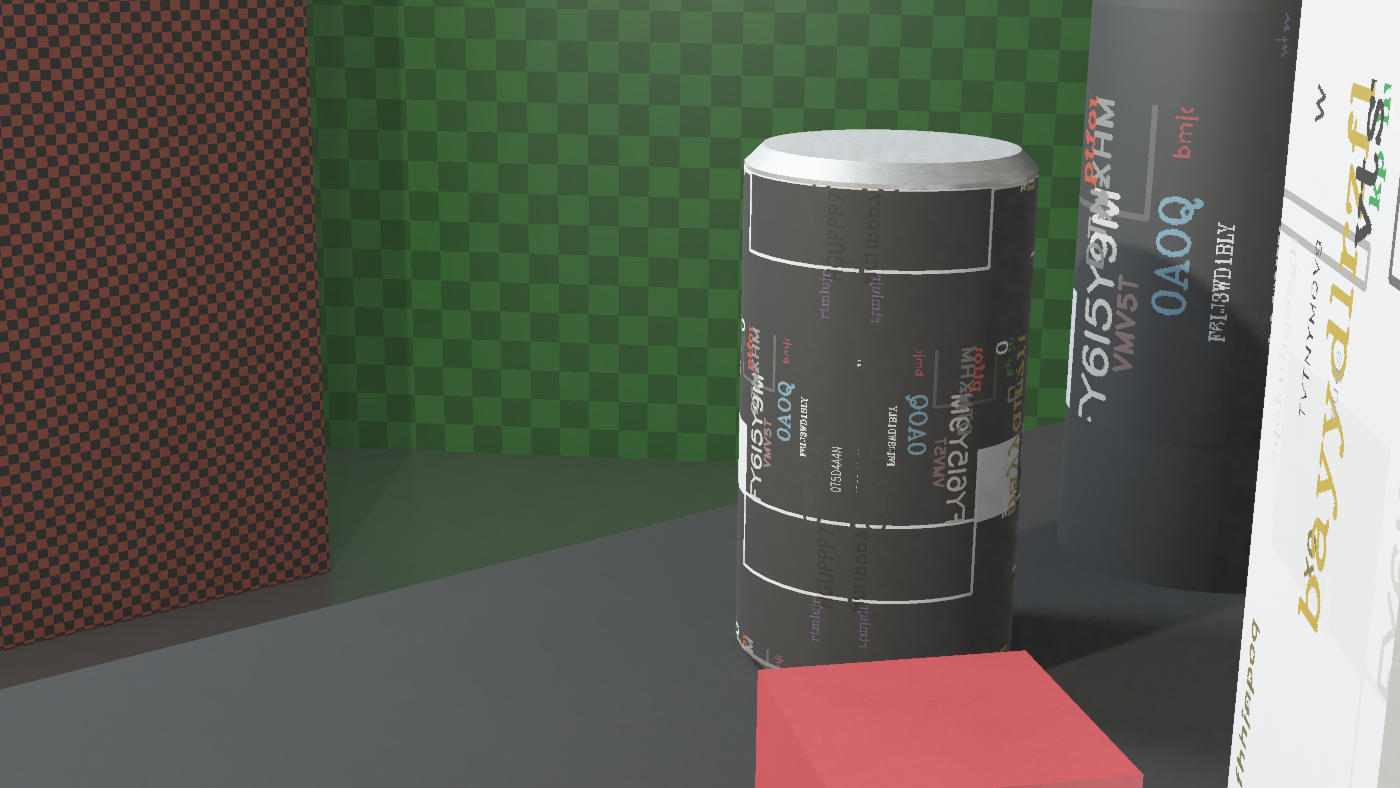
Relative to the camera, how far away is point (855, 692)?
12.04 inches

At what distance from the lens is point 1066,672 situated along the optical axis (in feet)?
1.43

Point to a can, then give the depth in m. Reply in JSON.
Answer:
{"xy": [882, 394], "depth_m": 0.396}

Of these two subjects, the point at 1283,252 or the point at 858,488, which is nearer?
the point at 1283,252

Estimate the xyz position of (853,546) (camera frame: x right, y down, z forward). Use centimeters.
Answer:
(3.4, 3.4, 40.6)

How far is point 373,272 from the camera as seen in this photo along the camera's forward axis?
3689 millimetres

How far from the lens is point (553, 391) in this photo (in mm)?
3720

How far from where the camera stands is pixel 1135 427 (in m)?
0.48

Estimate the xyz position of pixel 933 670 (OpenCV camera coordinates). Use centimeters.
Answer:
(4.0, 4.7, 31.5)

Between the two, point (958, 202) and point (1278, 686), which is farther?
point (958, 202)

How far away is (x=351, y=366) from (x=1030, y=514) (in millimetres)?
3300

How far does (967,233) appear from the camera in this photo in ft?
1.28

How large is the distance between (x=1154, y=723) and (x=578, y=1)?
127.17 inches

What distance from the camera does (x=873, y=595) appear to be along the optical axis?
1.338 feet

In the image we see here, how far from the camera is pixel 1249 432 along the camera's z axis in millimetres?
474

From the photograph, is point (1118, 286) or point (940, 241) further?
point (1118, 286)

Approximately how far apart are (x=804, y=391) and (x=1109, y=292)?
121 mm

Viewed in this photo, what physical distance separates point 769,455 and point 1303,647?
176 mm
